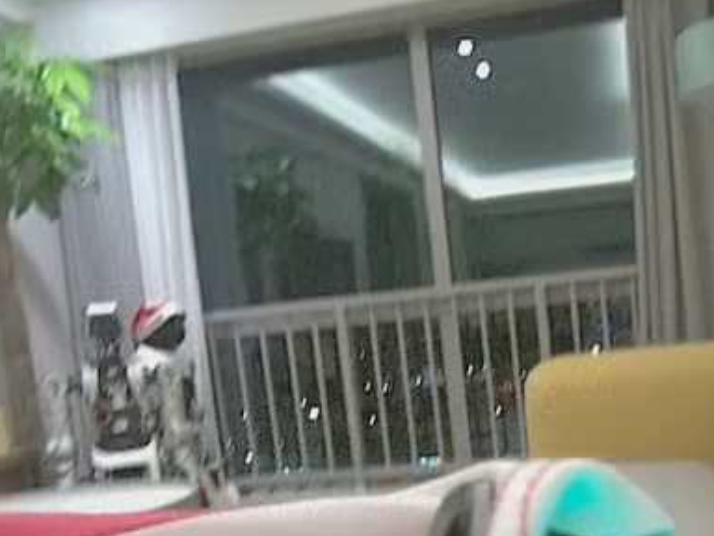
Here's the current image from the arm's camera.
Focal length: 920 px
Compute the depth of the spot at pixel (493, 75) in camera coordinates.
A. 1.6 m B. 7.4 m C. 0.7 m D. 3.4 m

D. 3.4 m

What depth would a depth sensor at the camera report for the spot at pixel (220, 201)?
A. 2.3 m B. 3.8 m C. 6.2 m D. 10.2 m

B. 3.8 m

distance camera the spot at pixel (101, 136)
A. 3.4 m B. 6.2 m C. 20.5 m D. 11.2 m

A. 3.4 m

What's the camera's distance to the spot at pixel (248, 233)?
A. 3.7 m B. 5.6 m

A. 3.7 m

